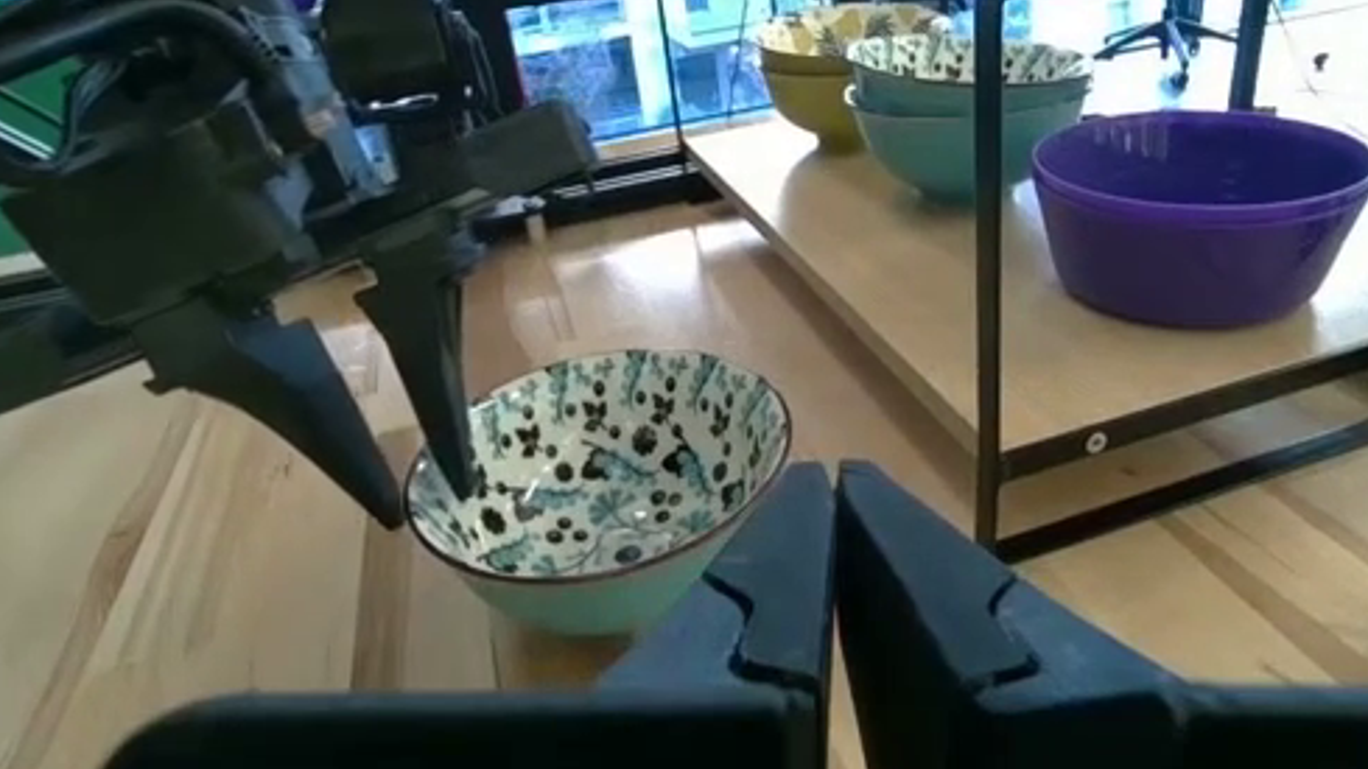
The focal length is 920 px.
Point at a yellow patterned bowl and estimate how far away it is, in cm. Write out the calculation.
Position in the image: (832, 20)
Endpoints: (763, 48), (943, 28)
Size in pixels = sqrt((943 - 763)^2 + (48 - 28)^2) = 181 px
True size ≈ 10.7 cm
Depth = focal length * true size / size in pixels = 920 * 10.7 / 181 = 54.4 cm
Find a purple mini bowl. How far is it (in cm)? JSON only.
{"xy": [1212, 269], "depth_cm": 30.9}
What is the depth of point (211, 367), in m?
0.245
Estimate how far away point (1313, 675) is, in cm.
24.8
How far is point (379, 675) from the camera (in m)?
0.286
